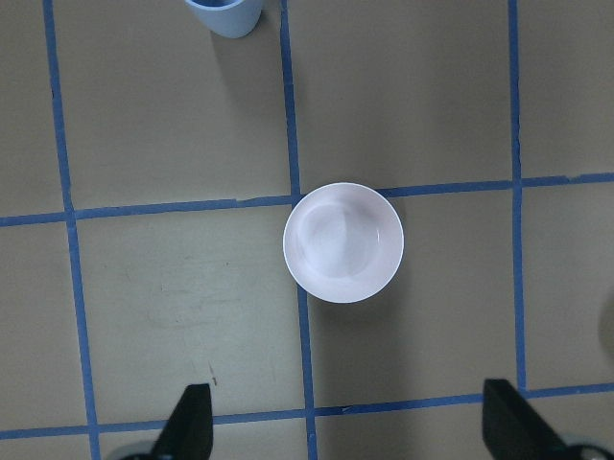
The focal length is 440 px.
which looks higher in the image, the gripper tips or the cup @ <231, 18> the cup @ <231, 18>
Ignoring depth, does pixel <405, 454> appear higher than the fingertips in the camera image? no
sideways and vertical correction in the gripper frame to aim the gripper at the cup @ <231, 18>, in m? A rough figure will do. 0.08 metres left; 0.22 metres up
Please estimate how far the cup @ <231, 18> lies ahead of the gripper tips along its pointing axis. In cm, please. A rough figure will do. 26 centimetres
